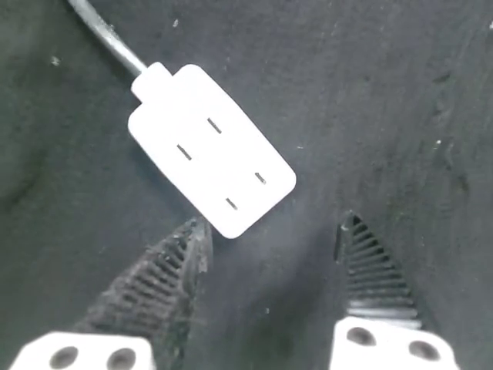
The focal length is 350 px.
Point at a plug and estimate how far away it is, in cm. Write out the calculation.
Position in the image: (196, 134)
Opposite edges: (142, 72), (264, 213)
Span in the image = √((264 − 142)² + (213 − 72)²) = 186 px
Actual span ≈ 5.8 cm
Depth = focal length × actual span / span in the image = 350 × 5.8 / 186 = 10.9 cm
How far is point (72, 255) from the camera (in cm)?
12.6
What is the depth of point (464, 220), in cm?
14.2
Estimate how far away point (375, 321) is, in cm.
8.3
